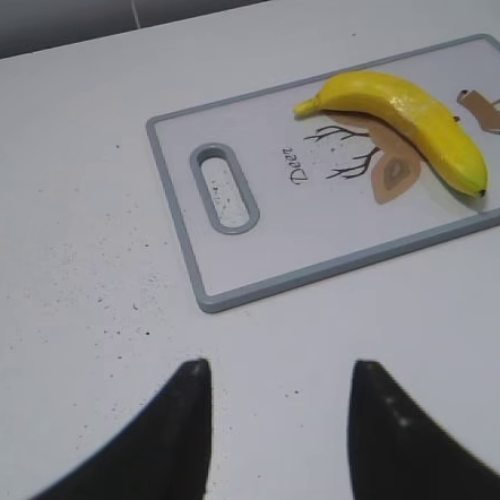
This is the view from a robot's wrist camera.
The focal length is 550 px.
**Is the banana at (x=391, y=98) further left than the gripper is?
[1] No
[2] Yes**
1

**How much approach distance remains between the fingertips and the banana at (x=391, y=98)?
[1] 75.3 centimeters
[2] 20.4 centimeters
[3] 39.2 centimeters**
3

